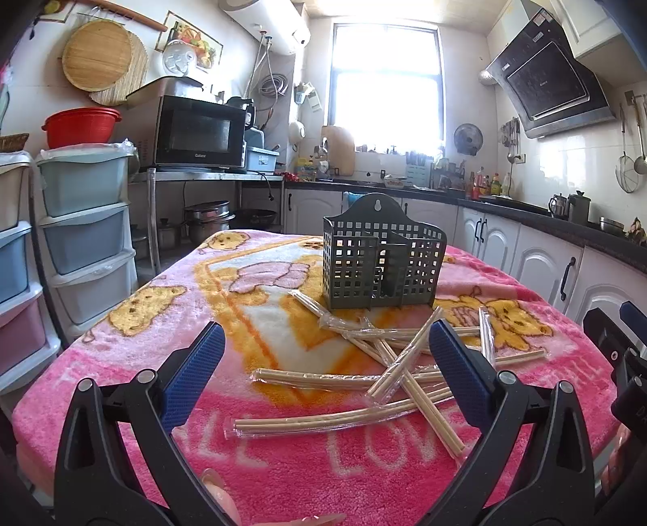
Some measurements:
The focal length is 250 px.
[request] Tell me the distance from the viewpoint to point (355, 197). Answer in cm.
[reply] 154.6 cm
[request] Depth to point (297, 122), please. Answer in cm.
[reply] 192.0 cm
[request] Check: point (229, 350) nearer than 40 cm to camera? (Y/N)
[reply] Y
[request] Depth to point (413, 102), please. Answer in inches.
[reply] 76.5 in
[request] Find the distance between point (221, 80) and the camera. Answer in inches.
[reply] 50.2 in
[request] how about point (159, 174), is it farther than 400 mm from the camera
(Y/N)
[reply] Y
